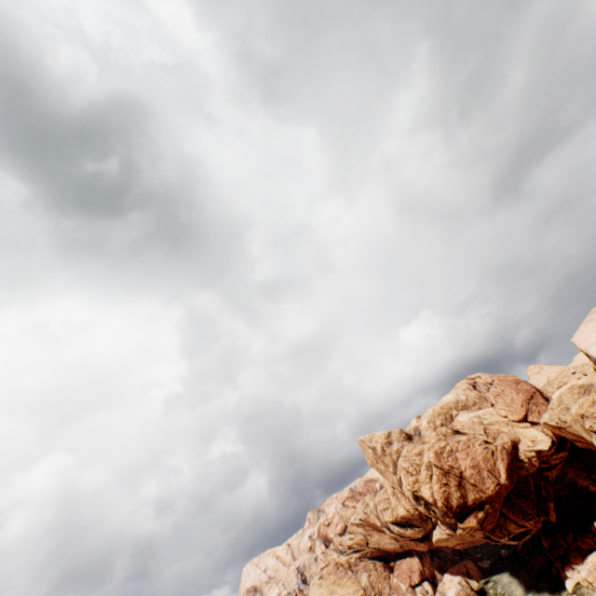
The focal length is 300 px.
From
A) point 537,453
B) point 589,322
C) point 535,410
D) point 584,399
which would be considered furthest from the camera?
point 535,410

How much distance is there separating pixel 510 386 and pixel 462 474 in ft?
90.1

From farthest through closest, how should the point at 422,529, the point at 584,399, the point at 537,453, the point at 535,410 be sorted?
the point at 422,529 > the point at 535,410 > the point at 537,453 > the point at 584,399

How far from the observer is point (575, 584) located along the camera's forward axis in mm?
58688

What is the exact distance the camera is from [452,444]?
66125 millimetres

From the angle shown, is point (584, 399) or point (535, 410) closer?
point (584, 399)

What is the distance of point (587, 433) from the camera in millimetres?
52781

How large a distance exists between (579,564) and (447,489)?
30.2 metres

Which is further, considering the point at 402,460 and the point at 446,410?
the point at 446,410

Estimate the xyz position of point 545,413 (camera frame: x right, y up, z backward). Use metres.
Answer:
(52.53, -24.43, -63.31)

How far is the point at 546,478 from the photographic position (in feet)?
227

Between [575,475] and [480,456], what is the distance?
29.0 meters

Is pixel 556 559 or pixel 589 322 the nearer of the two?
pixel 589 322

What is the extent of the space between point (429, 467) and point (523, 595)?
3707 cm

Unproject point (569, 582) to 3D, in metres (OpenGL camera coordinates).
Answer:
(54.12, -56.71, -59.41)

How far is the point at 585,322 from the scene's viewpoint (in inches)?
316

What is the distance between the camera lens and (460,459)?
2475 inches

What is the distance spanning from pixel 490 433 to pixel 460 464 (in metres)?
12.8

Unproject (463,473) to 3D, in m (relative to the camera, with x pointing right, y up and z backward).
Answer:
(34.04, -36.15, -61.38)

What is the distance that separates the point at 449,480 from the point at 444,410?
813 inches

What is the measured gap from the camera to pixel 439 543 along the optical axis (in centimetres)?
7669

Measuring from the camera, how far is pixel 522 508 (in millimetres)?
62969

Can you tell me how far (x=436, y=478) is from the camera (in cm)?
6238
